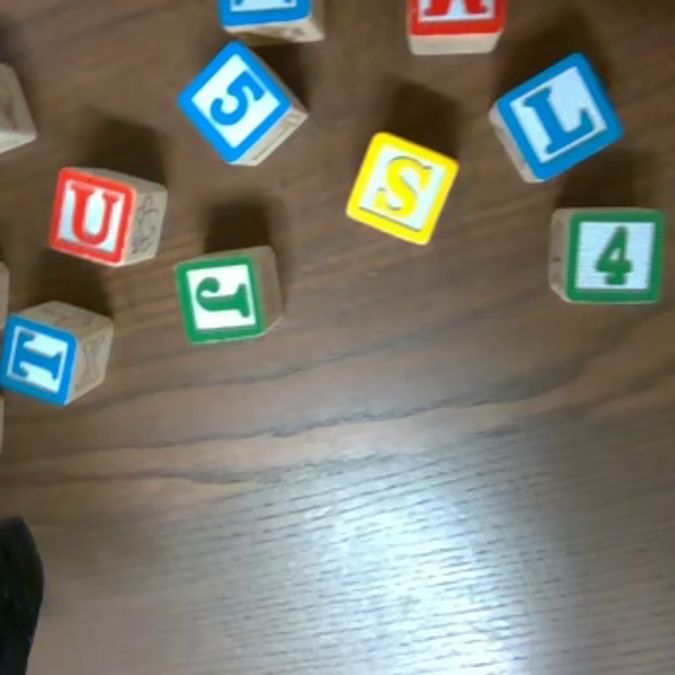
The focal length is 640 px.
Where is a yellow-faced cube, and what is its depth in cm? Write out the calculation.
Pixel: (406, 178)
Opposite edges: (358, 172), (444, 206)
Span in the image = √((444 − 358)² + (206 − 172)²) = 92 px
Physical span ≈ 3.1 cm
Depth = focal length × physical span ÷ span in the image = 640 × 3.1 ÷ 92 = 21.6 cm
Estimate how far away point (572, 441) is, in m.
0.252
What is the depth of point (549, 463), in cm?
25.5
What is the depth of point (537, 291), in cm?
24.2
